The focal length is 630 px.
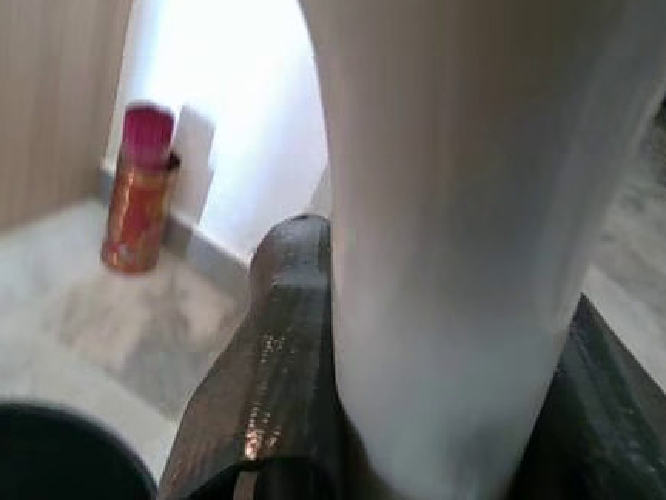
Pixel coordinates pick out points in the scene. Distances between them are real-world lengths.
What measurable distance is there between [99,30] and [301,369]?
1120 mm

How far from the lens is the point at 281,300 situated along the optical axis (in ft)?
0.228

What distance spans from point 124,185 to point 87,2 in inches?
11.64

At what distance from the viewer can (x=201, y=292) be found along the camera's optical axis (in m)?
1.180

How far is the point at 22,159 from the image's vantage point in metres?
1.057

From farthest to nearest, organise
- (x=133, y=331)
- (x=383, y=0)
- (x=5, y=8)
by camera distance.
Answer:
(x=133, y=331) → (x=5, y=8) → (x=383, y=0)

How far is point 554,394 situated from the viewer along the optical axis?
61mm

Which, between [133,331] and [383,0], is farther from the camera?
[133,331]

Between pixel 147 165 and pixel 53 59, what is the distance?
220 mm

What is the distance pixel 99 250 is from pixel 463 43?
1.202 m

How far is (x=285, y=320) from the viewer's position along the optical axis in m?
0.066

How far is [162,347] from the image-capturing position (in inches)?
41.41

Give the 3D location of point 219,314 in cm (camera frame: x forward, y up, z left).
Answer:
(115.7, -11.7, 20.7)

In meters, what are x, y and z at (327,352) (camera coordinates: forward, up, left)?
(0.063, -0.010, 0.000)

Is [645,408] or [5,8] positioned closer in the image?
[645,408]

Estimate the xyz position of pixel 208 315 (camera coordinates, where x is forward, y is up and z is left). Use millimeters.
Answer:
(1143, -118, 224)

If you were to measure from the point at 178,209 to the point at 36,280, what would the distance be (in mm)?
275

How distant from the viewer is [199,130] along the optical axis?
1105 millimetres

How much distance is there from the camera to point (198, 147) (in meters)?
1.121

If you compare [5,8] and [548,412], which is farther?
[5,8]

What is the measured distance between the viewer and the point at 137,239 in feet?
3.606

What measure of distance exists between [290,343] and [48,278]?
1.120m

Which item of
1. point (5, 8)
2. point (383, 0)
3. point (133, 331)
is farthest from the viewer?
point (133, 331)
